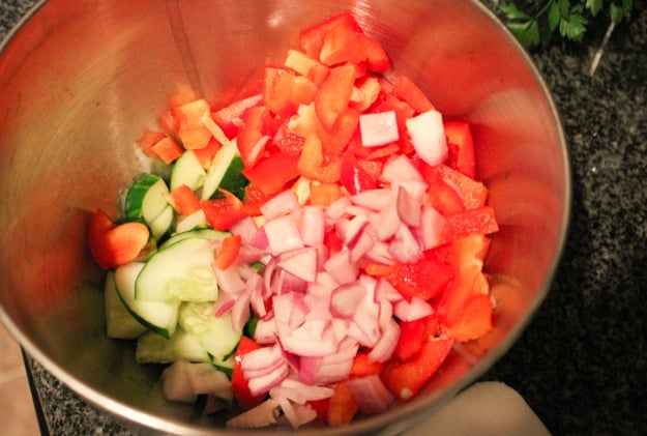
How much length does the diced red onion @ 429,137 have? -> roughly 0.020 m
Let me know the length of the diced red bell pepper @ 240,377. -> roughly 0.027 m
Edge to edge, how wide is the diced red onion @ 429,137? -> roughly 0.013 m
